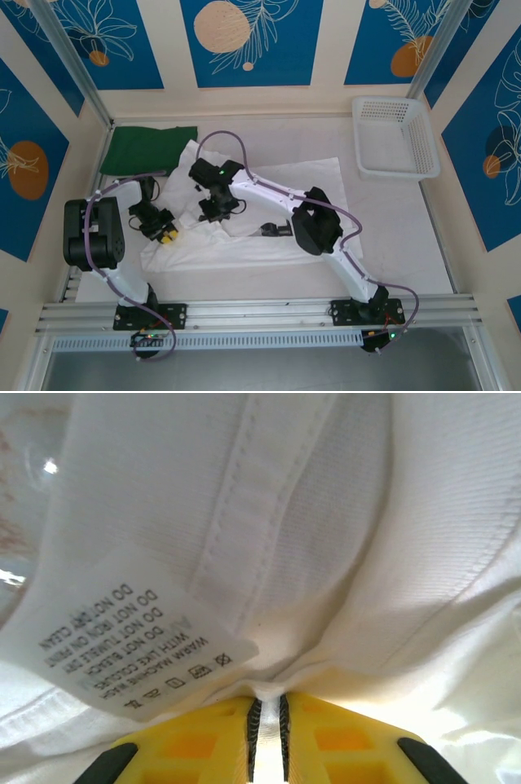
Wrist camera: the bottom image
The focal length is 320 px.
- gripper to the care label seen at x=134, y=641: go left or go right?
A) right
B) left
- B) left
